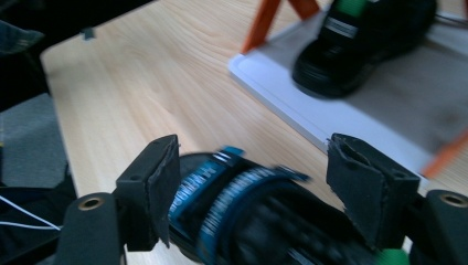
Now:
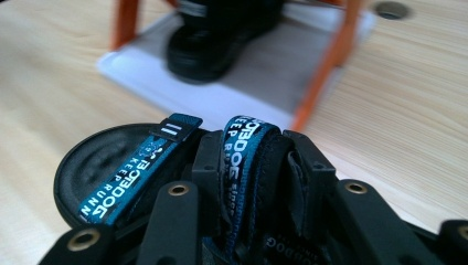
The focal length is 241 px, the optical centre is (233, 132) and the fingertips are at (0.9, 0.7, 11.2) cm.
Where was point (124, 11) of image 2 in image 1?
[261, 19]
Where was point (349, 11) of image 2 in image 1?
out of view
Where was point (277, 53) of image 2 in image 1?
[413, 79]
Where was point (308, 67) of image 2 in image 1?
[453, 102]
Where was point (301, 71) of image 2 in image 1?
[443, 104]
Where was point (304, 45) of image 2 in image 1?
[449, 75]
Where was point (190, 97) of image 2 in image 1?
[313, 110]
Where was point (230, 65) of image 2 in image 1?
[358, 85]
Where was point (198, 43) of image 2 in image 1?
[328, 59]
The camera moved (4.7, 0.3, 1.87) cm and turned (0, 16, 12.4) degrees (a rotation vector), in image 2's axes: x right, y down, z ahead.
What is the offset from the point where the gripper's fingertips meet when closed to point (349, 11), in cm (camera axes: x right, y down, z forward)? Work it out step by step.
Match in image 1: out of view, so can't triangulate
Depth by eye ≈ 15.2 cm
Right of the camera = (x - centre x) · depth / focal length = (349 - 233) · 15.2 / 241 = 7.3 cm
Down from the camera = (y - centre y) · depth / focal length = (11 - 132) · 15.2 / 241 = -7.6 cm
From the fingertips = (right, down, depth) - fingertips = (7.3, -7.6, 15.2) - (0.9, 0.7, 11.2) = (6.4, -8.3, 4.0) cm
Would the fingertips close on that exact spot? no
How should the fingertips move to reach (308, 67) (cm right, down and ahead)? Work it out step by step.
Match in image 1: (453, 102)
Lens distortion: small
With the camera's turn undone = (453, 102) rotated by (0, -16, -12.4) degrees = (344, 75)
Shift in x = 344 - 308 = 36 px
Pixels from centre = 344 - 233 = 111 px
Depth = (focal length · move right - pixels from centre · move ahead) / shift = (241 · 4.7 - 111 · 1.87) / 36 = (1132.7 - 207.57) / 36 = 925.13 / 36 = 25.7 cm
Right of the camera = (x - centre x) · depth / focal length = (308 - 233) · 25.7 / 241 = 8.0 cm
Down from the camera = (y - centre y) · depth / focal length = (67 - 132) · 25.7 / 241 = -6.9 cm
From the fingertips = (right, down, depth) - fingertips = (8.0, -6.9, 25.7) - (0.9, 0.7, 11.2) = (7.1, -7.6, 14.5) cm
Would the fingertips close on that exact spot? no
